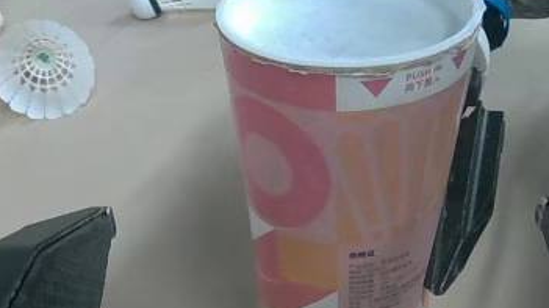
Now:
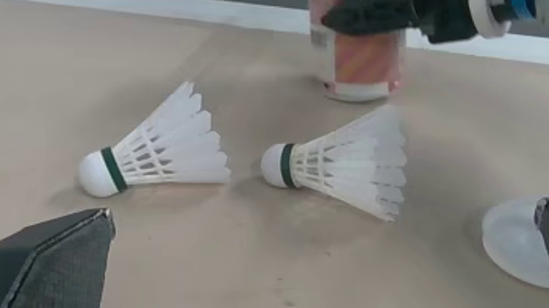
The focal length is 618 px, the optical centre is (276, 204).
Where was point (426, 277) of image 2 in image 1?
hidden
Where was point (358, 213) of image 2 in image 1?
hidden
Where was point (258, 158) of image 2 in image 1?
out of view
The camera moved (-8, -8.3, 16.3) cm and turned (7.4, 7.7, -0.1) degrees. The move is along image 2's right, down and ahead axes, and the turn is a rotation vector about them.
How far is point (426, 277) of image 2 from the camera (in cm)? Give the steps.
In image 1: hidden, so can't triangulate
Depth: about 29.6 cm
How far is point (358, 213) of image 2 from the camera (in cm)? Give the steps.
In image 1: hidden, so can't triangulate
Depth: about 34.4 cm
